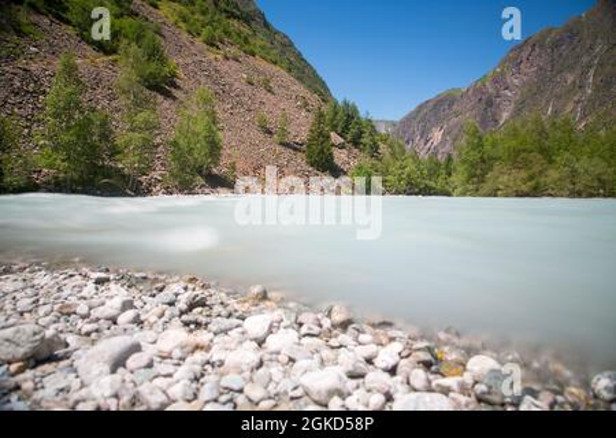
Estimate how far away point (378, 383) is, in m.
3.195
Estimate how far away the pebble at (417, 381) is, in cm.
325.0
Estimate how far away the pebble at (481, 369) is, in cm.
353.9
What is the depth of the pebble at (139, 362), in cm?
338.3
